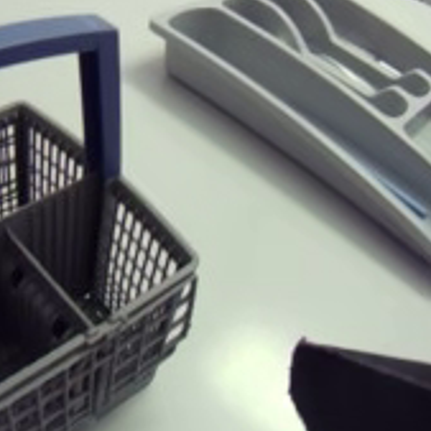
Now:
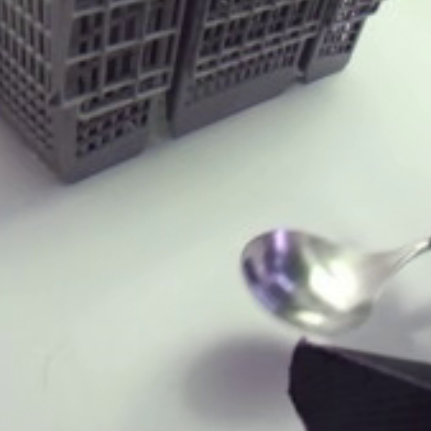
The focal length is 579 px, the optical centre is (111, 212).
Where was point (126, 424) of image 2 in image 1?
out of view
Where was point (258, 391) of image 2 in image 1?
out of view
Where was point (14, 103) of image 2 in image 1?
out of view
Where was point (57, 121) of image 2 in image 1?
out of view
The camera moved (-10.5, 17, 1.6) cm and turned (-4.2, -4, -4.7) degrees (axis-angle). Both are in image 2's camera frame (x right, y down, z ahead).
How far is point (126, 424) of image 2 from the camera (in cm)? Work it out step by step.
In image 1: out of view, so can't triangulate
Depth ~ 19.3 cm
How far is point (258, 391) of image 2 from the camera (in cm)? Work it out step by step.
In image 1: out of view, so can't triangulate
Depth ~ 20.4 cm
